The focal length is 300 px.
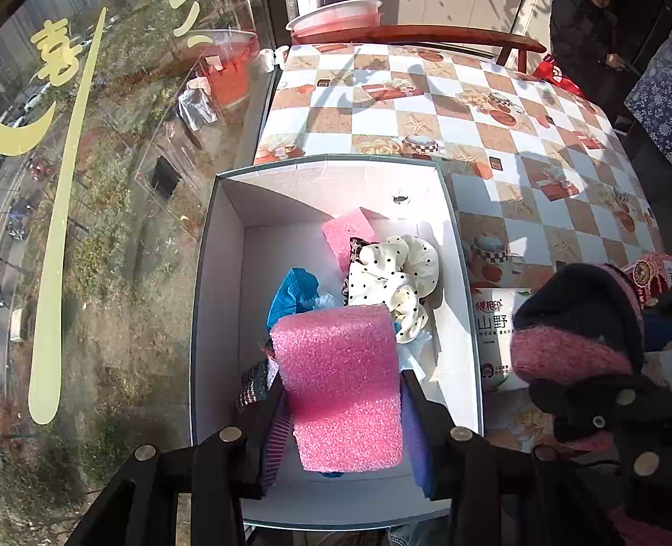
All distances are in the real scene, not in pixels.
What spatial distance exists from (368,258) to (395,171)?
0.093 meters

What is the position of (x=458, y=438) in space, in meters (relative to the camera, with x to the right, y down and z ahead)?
(0.035, 0.046, 0.069)

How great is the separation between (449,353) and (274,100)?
0.448 m

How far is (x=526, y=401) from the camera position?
0.812 ft

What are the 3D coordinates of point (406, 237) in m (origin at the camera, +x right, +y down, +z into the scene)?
(0.062, -0.032, 0.256)

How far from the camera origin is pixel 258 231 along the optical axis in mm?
328

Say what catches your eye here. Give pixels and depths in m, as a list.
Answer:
- pink foam block (343, 385): 0.098 m
- dark striped sock (256, 385): 0.201 m
- white open box (215, 284): 0.236 m
- checkered tablecloth (448, 101): 0.414 m

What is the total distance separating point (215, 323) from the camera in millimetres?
229

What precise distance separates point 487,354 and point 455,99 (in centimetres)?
43.0

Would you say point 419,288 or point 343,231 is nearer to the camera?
point 419,288

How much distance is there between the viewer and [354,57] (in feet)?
1.520

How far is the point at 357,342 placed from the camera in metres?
0.096

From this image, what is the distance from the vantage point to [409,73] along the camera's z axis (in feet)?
1.453

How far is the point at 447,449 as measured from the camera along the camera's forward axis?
67 mm

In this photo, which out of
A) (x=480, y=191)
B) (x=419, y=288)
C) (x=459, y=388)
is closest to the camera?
(x=459, y=388)

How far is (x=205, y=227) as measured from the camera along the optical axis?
0.726ft

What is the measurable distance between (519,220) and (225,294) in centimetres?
35.9

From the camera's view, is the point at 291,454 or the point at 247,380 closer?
the point at 247,380
